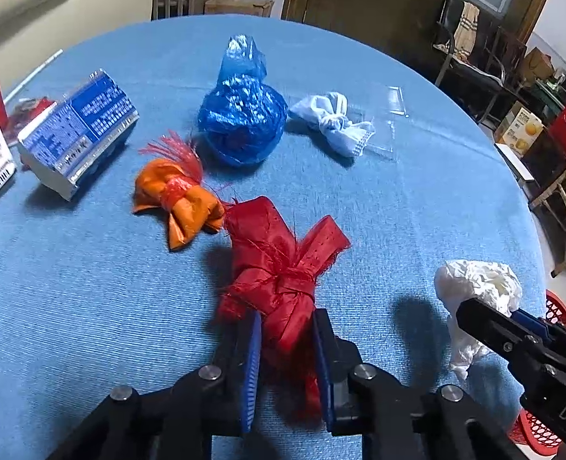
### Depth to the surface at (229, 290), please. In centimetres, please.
~12.8 centimetres

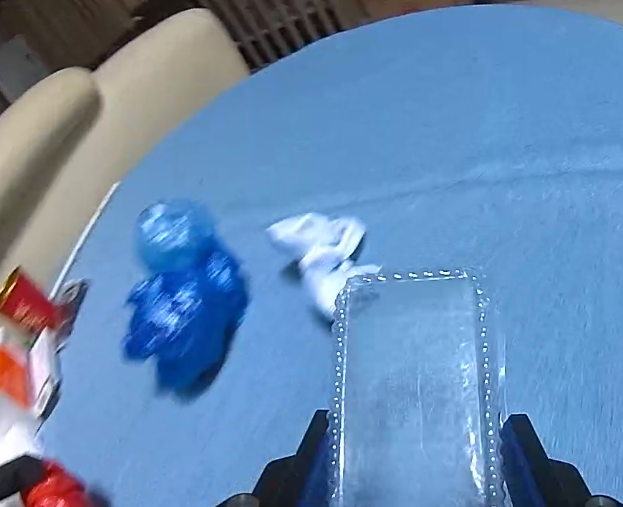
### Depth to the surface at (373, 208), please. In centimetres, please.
~29.8 centimetres

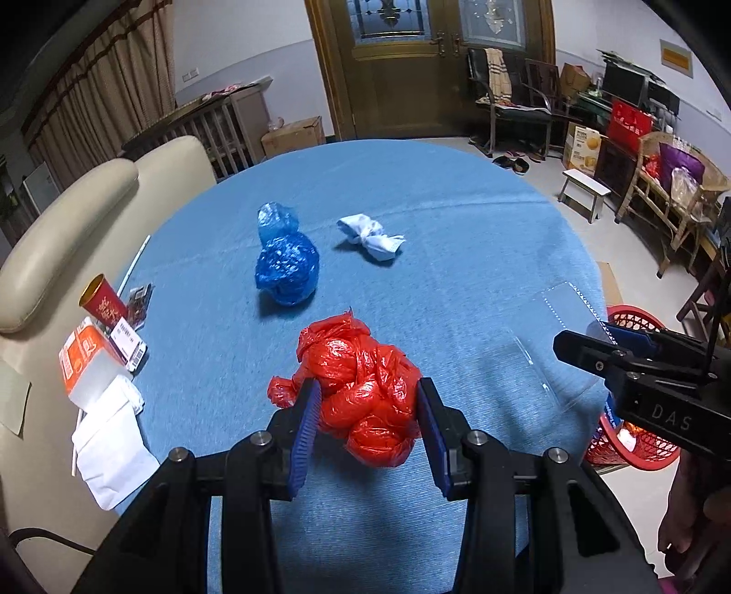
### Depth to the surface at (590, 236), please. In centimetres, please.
~114.5 centimetres

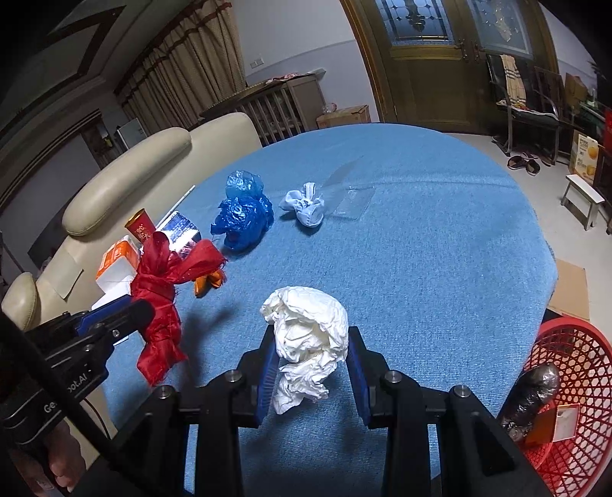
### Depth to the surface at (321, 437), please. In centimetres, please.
~13.2 centimetres

